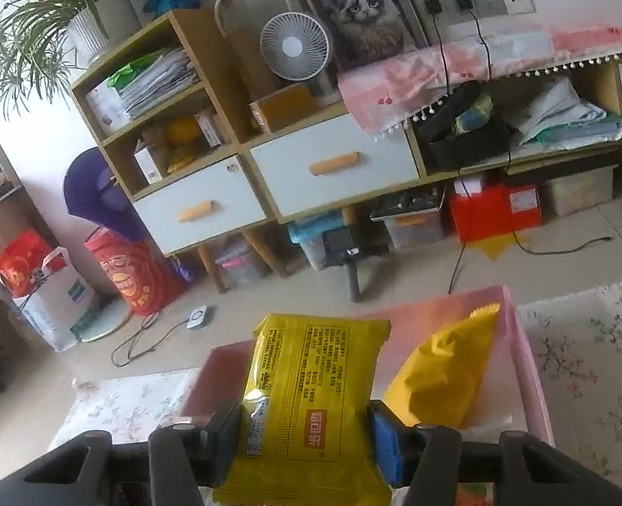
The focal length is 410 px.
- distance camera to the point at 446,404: 188 millimetres.
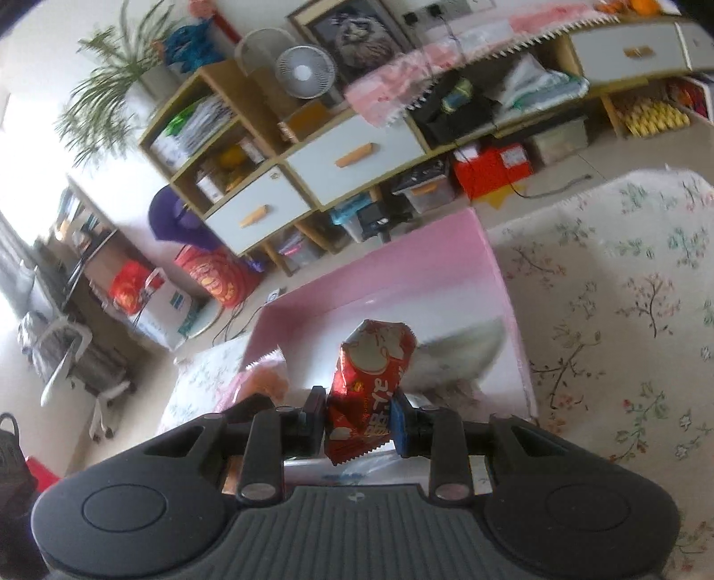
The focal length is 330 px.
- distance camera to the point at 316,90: 810 millimetres.
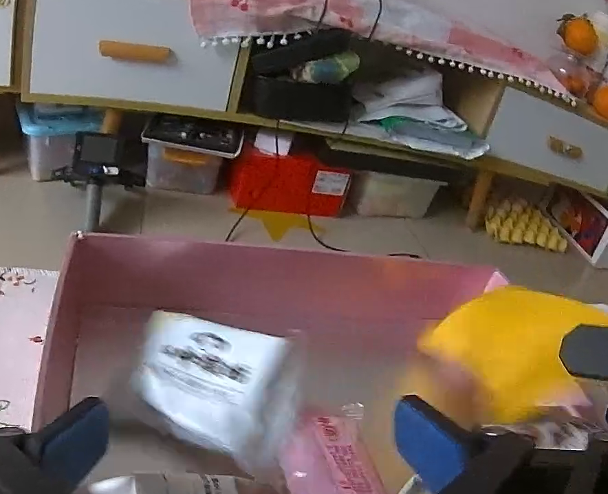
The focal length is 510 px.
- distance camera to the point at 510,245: 1217 millimetres.
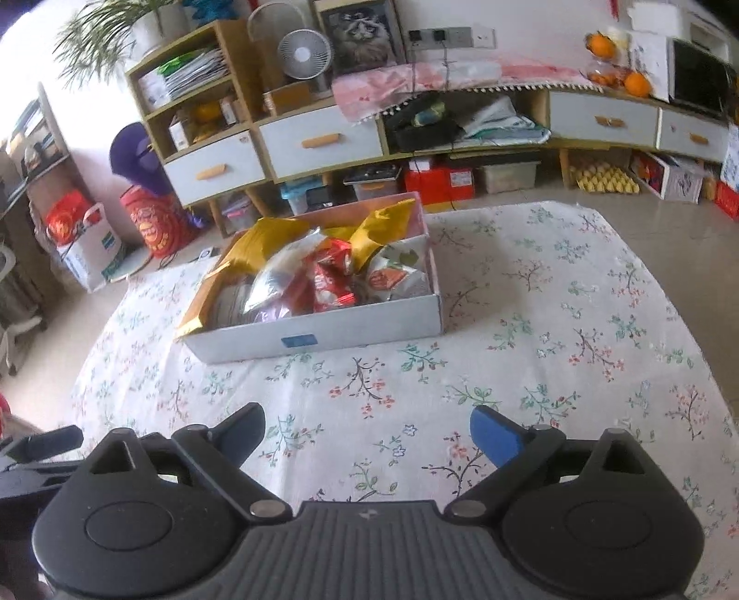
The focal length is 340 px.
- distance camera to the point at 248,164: 966 millimetres.
